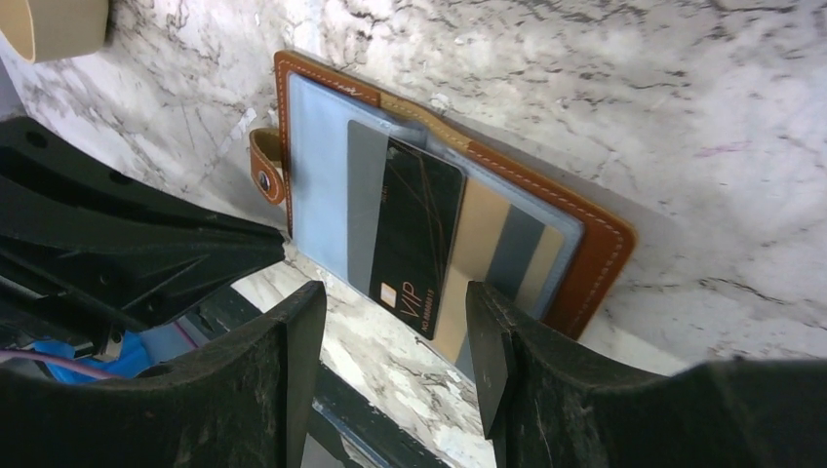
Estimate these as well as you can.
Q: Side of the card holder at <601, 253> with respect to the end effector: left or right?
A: Right
